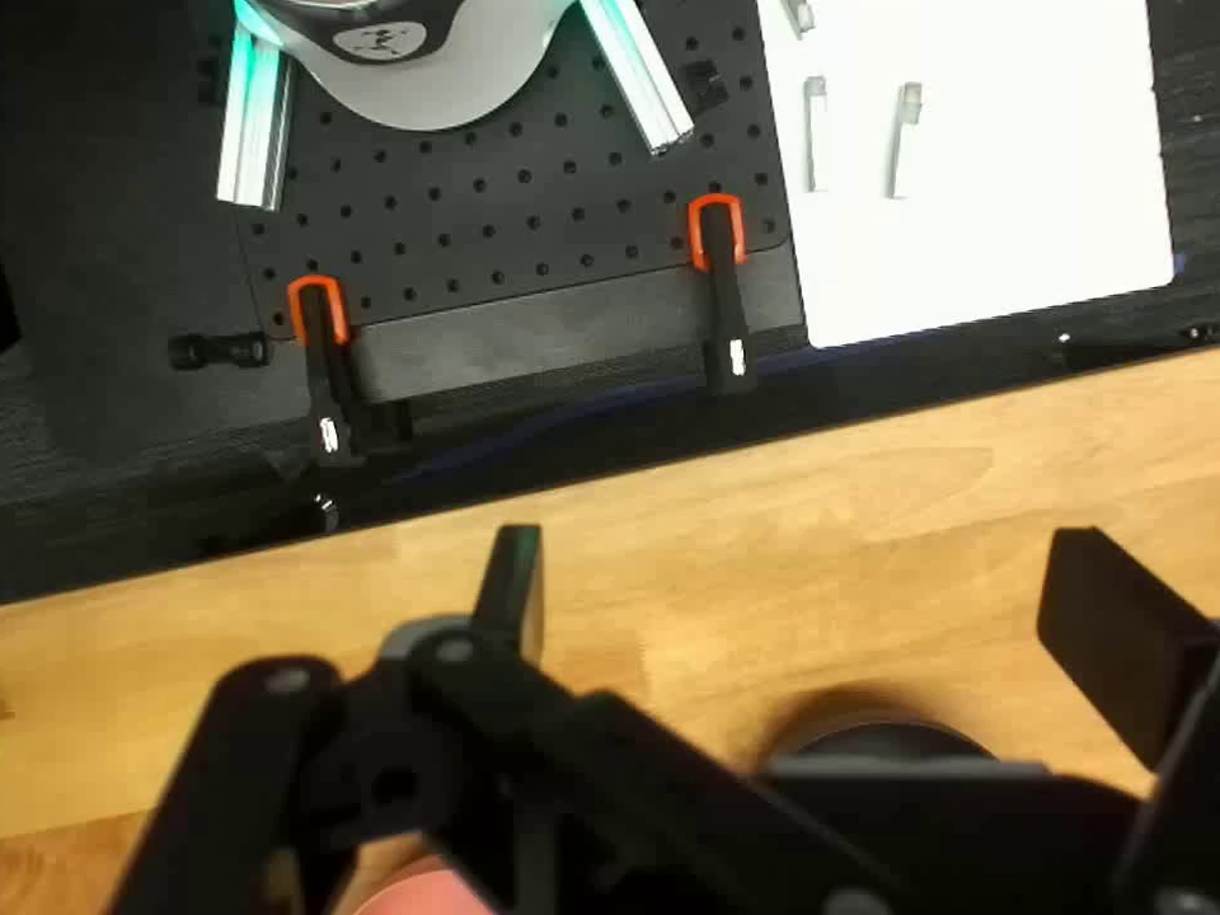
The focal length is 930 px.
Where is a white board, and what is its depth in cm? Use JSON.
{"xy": [985, 165], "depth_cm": 52.4}
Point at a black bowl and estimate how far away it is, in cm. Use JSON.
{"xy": [882, 740], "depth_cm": 54.4}
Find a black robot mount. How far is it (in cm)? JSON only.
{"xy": [515, 215], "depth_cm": 53.6}
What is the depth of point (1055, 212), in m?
0.525
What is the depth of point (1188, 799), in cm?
8.3
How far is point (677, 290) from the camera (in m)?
0.536
